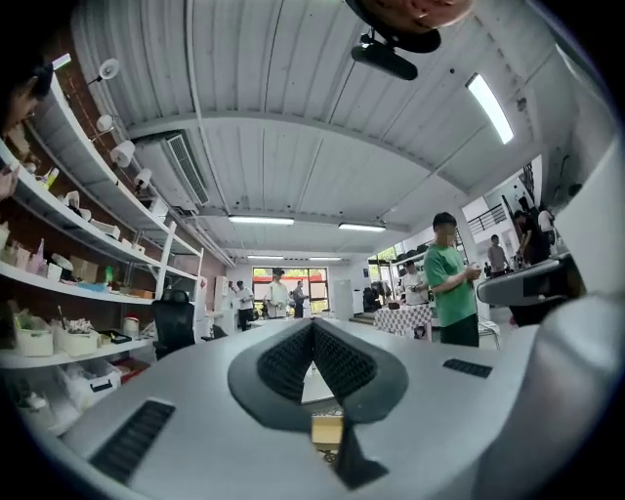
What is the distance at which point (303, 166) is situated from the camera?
202.5cm

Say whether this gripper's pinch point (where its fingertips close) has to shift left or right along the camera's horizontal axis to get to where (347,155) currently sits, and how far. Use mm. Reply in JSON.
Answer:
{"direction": "right", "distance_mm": 509}

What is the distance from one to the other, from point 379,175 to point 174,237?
10.515 ft

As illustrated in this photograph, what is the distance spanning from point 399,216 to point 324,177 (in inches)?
92.32

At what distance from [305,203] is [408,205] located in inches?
91.66

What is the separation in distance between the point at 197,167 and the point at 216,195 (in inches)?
27.92

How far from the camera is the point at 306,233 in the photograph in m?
4.067

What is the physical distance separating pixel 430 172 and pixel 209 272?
5.911 m

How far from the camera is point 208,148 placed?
130.2 centimetres

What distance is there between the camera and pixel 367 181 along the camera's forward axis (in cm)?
232.9

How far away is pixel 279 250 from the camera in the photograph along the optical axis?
4697 millimetres

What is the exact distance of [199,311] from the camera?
7.258 ft

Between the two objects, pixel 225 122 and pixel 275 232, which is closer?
pixel 225 122

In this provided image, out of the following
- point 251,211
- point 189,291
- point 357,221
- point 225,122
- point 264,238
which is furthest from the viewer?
point 264,238

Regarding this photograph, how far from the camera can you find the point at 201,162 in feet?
5.478

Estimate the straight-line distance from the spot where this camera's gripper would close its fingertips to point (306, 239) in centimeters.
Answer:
435.7

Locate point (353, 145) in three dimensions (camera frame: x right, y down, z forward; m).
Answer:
(0.491, -1.201, 1.468)

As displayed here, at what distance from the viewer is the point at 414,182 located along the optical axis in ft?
7.406

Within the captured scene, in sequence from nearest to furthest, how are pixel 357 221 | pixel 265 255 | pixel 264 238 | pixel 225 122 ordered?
pixel 225 122 < pixel 357 221 < pixel 264 238 < pixel 265 255

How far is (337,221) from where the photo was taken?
3353 millimetres

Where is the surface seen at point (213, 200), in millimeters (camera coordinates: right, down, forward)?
(-1902, -934, 2502)

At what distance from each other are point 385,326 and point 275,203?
317.0 centimetres

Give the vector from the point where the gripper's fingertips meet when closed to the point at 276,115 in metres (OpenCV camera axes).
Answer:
(-0.363, -1.449, 1.104)

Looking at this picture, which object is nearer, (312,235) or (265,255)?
(312,235)

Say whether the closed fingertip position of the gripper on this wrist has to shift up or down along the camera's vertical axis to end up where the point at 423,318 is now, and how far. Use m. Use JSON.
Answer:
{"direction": "down", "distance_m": 1.131}

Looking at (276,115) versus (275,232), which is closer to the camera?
(276,115)

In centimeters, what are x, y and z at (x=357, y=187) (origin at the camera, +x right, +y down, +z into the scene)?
(84.9, -110.5, 246.7)
